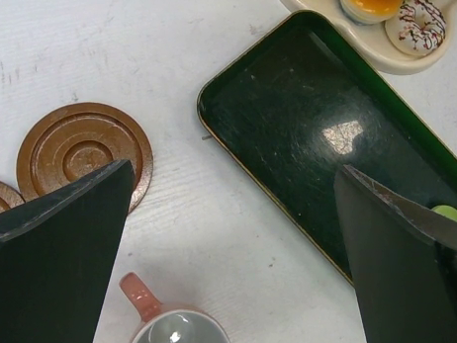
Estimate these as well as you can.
<question>If the picture were rotated 90 degrees to the left, would the white sprinkled donut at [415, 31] sit above or below the pink cup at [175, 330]?
A. below B. above</question>
<answer>B</answer>
<question>Reading the image from its right edge, does the white sprinkled donut come later than the pink cup?
A. yes B. no</question>
<answer>B</answer>
<question>If this photo were flipped upside down, would the pink cup appear above the white sprinkled donut?
A. no B. yes</question>
<answer>B</answer>
